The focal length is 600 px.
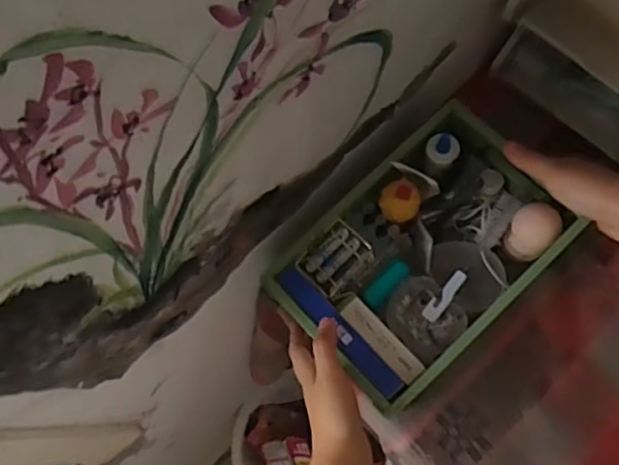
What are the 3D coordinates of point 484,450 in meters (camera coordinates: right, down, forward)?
(0.165, 0.205, 0.562)

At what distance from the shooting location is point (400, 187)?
538mm

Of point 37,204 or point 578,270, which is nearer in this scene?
point 37,204

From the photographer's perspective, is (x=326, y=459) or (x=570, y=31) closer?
(x=326, y=459)

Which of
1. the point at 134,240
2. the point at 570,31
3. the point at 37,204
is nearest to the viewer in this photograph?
the point at 37,204

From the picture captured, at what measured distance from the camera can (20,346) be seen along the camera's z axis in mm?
360

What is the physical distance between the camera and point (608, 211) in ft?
1.48

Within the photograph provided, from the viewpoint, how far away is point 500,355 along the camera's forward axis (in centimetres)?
58.1

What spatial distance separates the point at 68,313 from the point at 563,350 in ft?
1.46

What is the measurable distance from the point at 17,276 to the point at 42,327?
58mm

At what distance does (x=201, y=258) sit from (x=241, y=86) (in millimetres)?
173

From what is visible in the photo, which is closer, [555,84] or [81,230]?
[81,230]

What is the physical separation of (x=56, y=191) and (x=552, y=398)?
0.48m

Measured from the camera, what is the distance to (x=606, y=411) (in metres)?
0.55

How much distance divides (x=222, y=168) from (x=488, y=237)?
27.6 cm

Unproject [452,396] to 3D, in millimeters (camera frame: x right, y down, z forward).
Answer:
(139, 158, 580)

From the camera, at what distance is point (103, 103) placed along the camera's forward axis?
0.27 m

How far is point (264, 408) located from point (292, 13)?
2.725 feet

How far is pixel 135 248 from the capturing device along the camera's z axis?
0.39 metres

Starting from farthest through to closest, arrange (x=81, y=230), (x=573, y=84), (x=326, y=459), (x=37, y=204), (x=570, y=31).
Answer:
(x=573, y=84), (x=570, y=31), (x=326, y=459), (x=81, y=230), (x=37, y=204)

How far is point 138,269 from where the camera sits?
0.41 meters

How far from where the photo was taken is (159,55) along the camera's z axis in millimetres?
275

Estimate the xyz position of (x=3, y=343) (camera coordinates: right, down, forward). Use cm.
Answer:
(-17.5, 6.4, 34.3)
